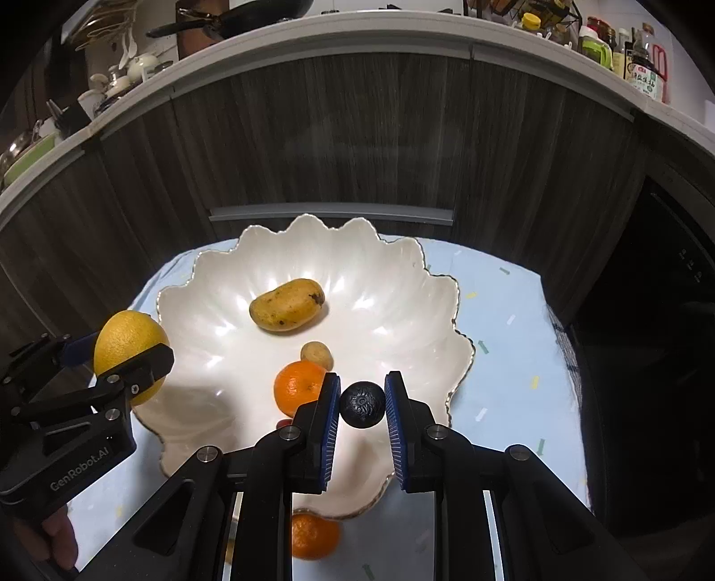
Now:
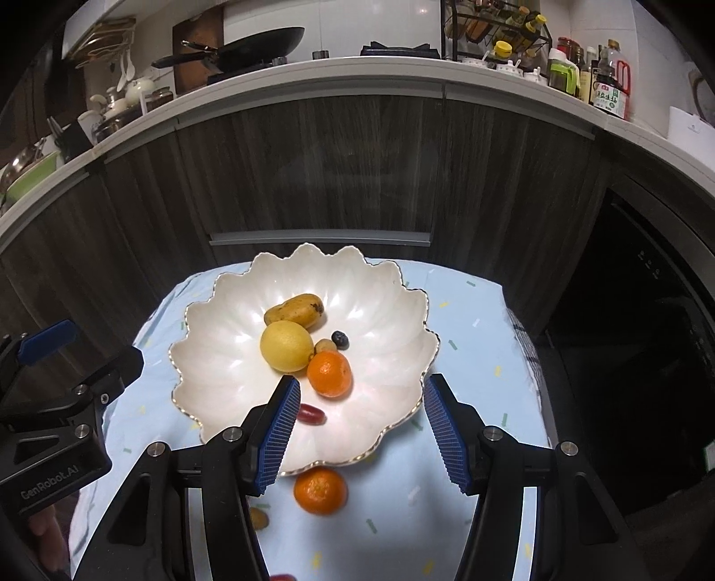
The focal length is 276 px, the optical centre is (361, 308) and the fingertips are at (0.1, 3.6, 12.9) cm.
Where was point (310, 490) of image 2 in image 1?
[294, 534]
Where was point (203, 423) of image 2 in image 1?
[166, 437]
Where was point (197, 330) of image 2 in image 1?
[170, 318]
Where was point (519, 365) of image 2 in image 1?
[560, 376]
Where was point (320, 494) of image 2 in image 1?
[304, 539]
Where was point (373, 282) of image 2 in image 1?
[388, 264]
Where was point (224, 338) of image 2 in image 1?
[202, 328]
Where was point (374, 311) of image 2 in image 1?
[387, 301]
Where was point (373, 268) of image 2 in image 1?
[388, 247]
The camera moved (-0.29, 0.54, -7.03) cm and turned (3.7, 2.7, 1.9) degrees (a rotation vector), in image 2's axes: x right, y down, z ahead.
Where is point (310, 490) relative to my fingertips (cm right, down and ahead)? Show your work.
In image 1: (294, 534)
Lens distortion: too large to triangulate
Estimated depth ~ 18.6 cm
Right of the camera ~ -4.2 cm
Down from the camera ~ 14.8 cm
Offset = (right, down, depth) - fingertips = (-4.2, 14.8, 18.6) - (0.1, 3.6, 12.9) = (-4.3, 11.2, 5.7) cm
Would the fingertips close on that exact spot? no
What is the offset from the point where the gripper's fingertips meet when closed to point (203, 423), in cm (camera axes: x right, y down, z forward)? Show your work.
In image 1: (166, 437)
Lens distortion: too large to triangulate
Estimated depth ~ 20.4 cm
Right of the camera ~ -14.3 cm
Down from the camera ~ 10.5 cm
Offset = (right, down, depth) - fingertips = (-14.3, 10.5, 20.4) - (0.1, 3.6, 12.9) = (-14.4, 6.9, 7.5) cm
Would the fingertips close on that exact spot? no
